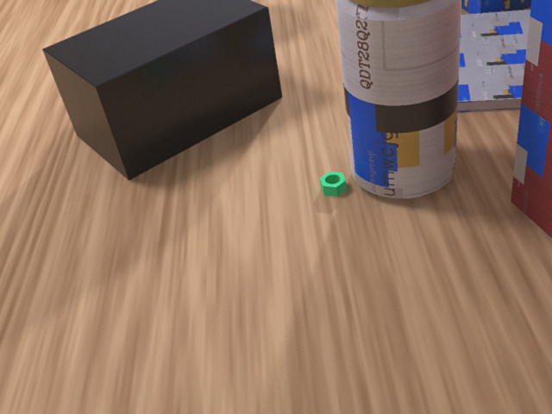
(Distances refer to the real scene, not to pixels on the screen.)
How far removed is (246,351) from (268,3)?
0.464 m

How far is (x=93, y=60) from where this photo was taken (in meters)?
0.483

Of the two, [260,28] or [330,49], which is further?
[330,49]

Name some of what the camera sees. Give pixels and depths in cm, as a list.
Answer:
- box [166, 78]: 48.3 cm

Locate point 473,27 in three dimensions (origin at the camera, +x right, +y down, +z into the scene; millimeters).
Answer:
(175, -159, 590)

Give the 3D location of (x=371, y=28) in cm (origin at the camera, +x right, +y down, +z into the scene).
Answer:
(5.2, -9.7, 36.4)

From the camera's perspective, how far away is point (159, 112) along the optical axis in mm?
493

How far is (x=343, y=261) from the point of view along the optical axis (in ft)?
1.331

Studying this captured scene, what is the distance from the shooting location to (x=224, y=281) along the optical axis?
0.407 m

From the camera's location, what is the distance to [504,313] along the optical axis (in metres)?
0.359

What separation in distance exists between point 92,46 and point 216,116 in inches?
4.18

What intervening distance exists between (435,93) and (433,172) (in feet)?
0.189

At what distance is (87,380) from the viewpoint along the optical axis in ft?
1.194

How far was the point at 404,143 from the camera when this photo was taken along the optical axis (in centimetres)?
40.6

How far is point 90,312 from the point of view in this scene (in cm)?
40.3

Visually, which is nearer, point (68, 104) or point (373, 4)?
point (373, 4)

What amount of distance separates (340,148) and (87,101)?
0.614 feet

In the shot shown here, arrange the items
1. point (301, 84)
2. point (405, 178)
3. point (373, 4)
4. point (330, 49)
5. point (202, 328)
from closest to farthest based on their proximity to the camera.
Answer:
point (373, 4) < point (202, 328) < point (405, 178) < point (301, 84) < point (330, 49)
